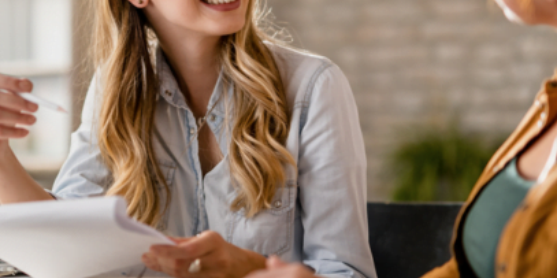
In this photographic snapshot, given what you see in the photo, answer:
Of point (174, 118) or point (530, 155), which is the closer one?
point (530, 155)

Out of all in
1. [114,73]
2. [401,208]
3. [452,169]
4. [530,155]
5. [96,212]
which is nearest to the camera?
[96,212]

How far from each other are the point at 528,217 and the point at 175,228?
89 centimetres

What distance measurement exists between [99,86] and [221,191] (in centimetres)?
37

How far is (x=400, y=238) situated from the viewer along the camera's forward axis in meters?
1.43

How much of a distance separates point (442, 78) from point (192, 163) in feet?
9.09

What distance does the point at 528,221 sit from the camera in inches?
33.3

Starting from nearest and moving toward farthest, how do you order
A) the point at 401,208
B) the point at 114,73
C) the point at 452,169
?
the point at 401,208, the point at 114,73, the point at 452,169

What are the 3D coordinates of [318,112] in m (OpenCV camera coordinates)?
(0.07, -0.05, 1.52)

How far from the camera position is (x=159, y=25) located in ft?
5.83

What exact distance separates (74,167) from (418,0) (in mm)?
2887

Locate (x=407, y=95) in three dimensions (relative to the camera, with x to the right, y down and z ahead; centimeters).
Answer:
(63, -22, 426)

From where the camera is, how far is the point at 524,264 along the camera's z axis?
2.77 ft

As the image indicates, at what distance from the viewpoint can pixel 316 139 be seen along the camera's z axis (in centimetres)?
150

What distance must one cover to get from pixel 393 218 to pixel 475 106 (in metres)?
2.80

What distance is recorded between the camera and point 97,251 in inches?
38.6

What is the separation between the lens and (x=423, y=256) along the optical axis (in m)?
1.39

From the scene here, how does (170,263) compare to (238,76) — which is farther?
(238,76)

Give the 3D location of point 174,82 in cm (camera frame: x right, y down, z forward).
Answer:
(-21, -11, 170)

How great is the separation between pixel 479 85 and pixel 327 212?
2859 millimetres

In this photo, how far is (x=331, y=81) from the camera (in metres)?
1.55

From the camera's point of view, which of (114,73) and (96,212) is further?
(114,73)

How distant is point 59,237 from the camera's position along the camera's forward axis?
95 centimetres
